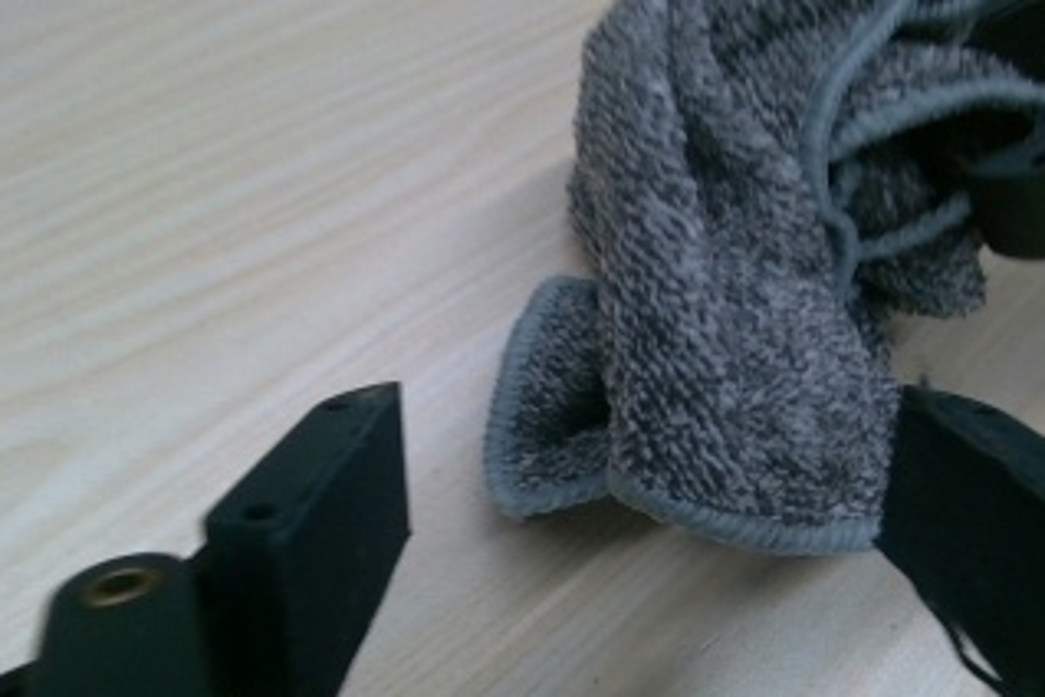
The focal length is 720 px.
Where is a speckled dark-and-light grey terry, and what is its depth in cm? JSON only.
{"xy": [698, 392], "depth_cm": 11.9}
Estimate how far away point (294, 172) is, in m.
0.192
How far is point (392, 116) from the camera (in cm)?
20.8
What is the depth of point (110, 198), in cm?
18.0
